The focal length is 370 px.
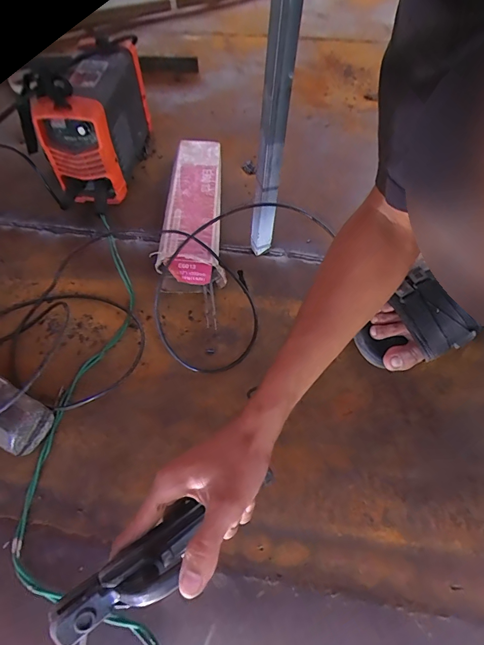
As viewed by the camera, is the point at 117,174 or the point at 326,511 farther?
the point at 117,174

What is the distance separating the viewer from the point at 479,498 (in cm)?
41.1

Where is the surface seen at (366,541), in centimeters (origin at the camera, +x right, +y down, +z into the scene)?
(13.3, 23.3, 39.5)

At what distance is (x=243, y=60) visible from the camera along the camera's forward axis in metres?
0.925

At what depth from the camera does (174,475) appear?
0.295 metres

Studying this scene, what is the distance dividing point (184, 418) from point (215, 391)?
0.171ft

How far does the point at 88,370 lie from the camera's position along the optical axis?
504 mm

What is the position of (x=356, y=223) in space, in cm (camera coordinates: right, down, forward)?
(10.9, -9.5, 35.6)

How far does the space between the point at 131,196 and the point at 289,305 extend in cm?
37.6

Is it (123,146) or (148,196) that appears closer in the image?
(123,146)

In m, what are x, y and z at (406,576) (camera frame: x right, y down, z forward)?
(0.168, 0.258, 0.378)

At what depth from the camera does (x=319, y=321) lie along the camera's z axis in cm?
33.6

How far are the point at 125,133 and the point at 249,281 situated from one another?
34.8cm

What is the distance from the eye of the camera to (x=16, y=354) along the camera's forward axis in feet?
1.715

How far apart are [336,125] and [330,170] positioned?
5.87 inches

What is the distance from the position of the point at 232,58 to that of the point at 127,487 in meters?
0.979

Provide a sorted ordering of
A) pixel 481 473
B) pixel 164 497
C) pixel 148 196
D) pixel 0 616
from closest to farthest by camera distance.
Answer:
pixel 164 497 < pixel 0 616 < pixel 481 473 < pixel 148 196

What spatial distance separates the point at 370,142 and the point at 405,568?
0.733m

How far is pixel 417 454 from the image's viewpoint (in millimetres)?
440

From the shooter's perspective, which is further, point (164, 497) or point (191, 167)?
point (191, 167)

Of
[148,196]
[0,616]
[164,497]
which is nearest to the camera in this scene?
[164,497]

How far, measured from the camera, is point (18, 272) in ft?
1.919

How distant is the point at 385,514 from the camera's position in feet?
1.336
